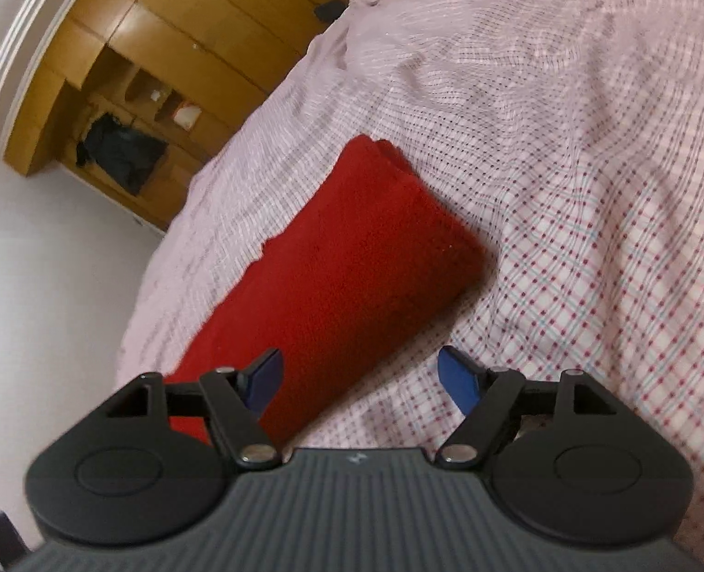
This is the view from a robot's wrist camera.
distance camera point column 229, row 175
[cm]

Roughly 84.8 cm

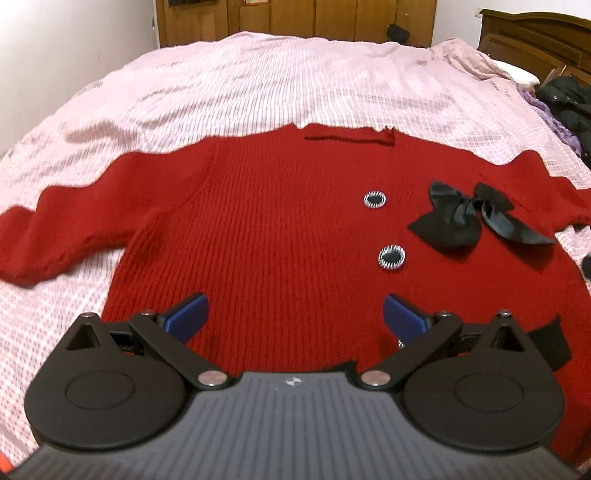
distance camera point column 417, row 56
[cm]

Roughly 102.0 cm

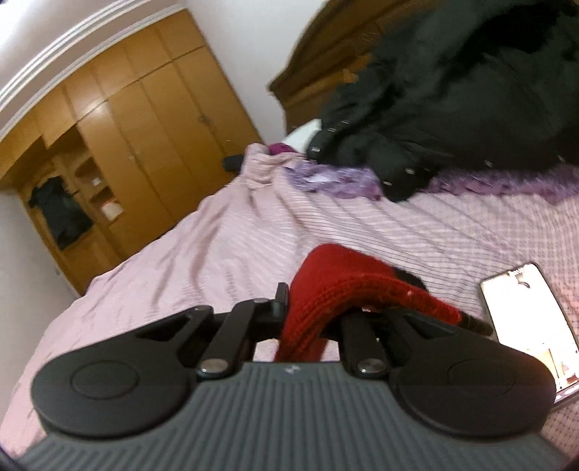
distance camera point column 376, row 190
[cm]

Roughly 48.8 cm

